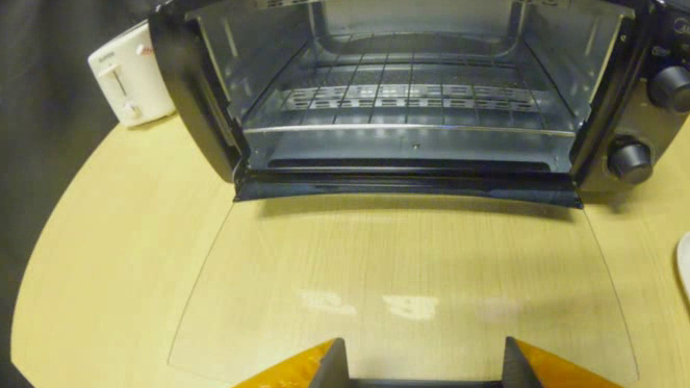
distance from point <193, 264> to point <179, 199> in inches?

4.0

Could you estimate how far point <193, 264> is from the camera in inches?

10.9

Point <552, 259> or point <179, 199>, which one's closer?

point <552, 259>

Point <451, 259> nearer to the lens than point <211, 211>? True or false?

True.

